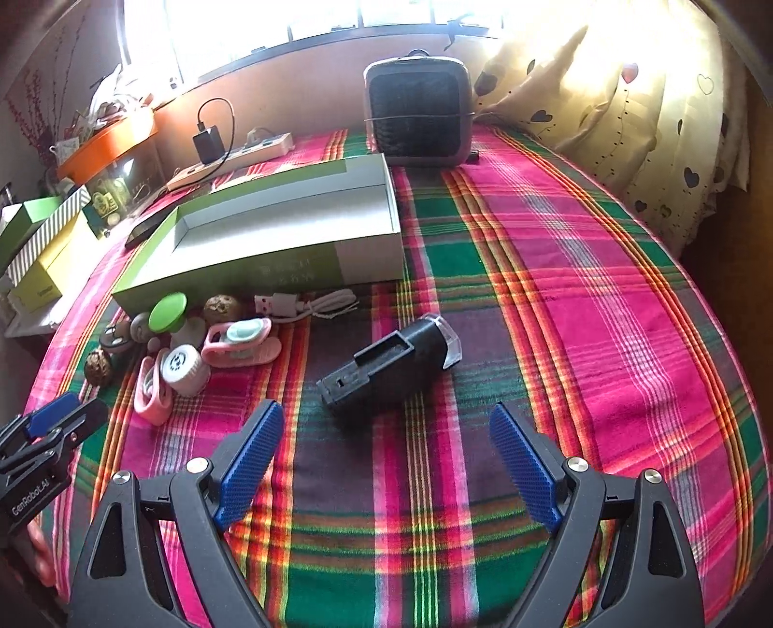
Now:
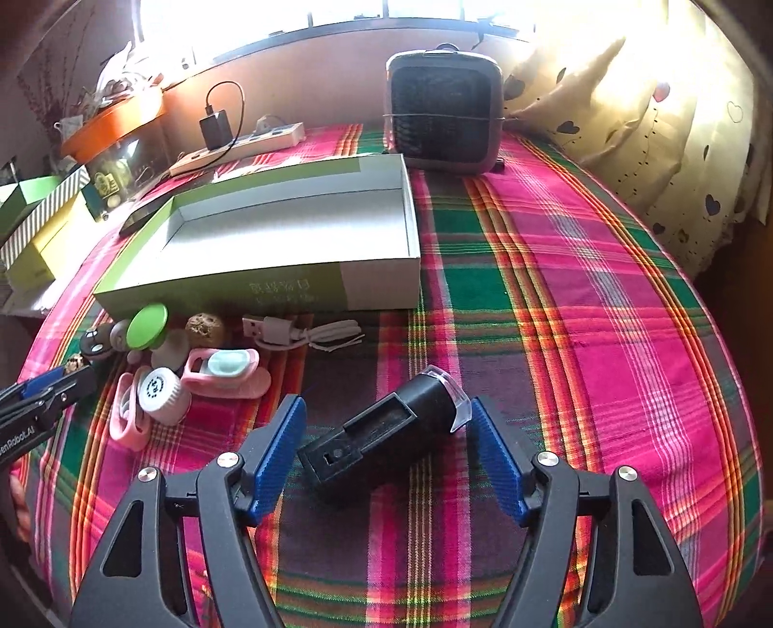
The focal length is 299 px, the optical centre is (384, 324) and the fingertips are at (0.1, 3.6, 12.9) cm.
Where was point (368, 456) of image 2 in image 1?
[374, 379]
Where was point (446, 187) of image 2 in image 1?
[425, 179]
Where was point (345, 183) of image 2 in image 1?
[334, 183]
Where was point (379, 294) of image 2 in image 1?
[370, 268]
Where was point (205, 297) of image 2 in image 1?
[217, 284]
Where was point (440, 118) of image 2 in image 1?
[416, 118]
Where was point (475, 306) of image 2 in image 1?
[454, 273]
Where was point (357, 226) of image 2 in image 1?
[346, 217]
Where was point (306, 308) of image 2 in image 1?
[306, 288]
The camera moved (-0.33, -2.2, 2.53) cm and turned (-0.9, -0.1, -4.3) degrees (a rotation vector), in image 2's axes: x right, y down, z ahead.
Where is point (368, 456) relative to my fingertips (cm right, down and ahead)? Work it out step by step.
In image 1: (374, 379)
Lens distortion: too large to triangulate
Depth by eye: about 9.4 cm
Right of the camera: about -0.5 cm
Down from the camera: about 4.5 cm
Offset = (right, down, depth) - fingertips = (-0.5, 4.5, 9.4) - (0.1, 3.6, 12.9) = (-0.6, 0.9, -3.5) cm
Between the fingers? maybe
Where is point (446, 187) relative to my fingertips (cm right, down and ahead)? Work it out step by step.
In image 1: (425, 179)
Lens distortion: too large to triangulate
Depth by eye: about 25.4 cm
Right of the camera: about 5.8 cm
Down from the camera: about -12.8 cm
Offset = (right, down, depth) - fingertips = (5.8, -12.8, 25.4) - (0.1, 3.6, 12.9) = (5.7, -16.4, 12.5) cm
Between the fingers? no
